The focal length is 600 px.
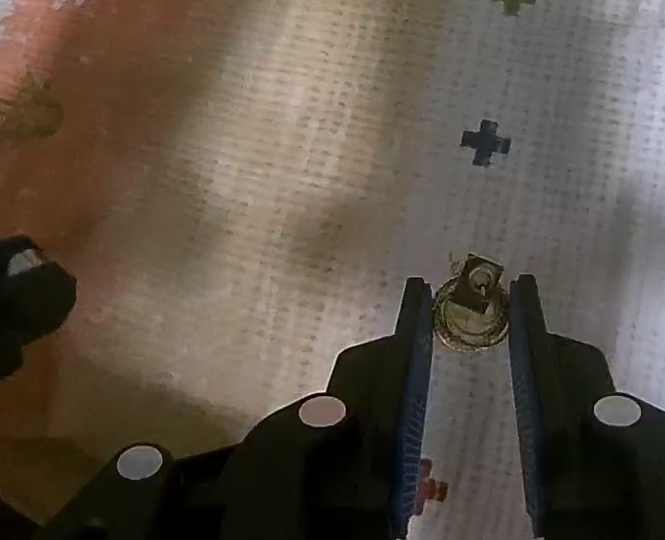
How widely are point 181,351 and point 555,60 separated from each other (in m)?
0.164

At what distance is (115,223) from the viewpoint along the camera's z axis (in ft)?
0.703

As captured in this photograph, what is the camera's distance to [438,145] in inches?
7.66

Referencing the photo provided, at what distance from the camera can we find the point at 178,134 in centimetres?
21.6

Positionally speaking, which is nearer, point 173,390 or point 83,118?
point 173,390

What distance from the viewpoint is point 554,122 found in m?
0.185

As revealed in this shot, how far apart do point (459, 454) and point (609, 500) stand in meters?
0.114

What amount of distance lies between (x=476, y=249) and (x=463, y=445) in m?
0.062

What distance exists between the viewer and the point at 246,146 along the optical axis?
20.9 cm

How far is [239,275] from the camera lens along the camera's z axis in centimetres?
20.2

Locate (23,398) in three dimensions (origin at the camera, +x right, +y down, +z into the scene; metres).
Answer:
(-0.123, 0.054, 0.210)

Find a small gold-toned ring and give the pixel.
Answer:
(472, 319)

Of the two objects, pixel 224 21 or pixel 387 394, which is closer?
pixel 387 394

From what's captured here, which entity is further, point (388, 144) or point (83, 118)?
point (83, 118)

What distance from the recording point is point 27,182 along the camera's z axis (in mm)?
223

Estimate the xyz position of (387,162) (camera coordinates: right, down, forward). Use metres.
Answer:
(0.018, -0.036, 0.198)

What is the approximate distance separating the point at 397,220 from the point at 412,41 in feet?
0.216

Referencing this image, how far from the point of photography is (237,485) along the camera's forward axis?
0.075 m
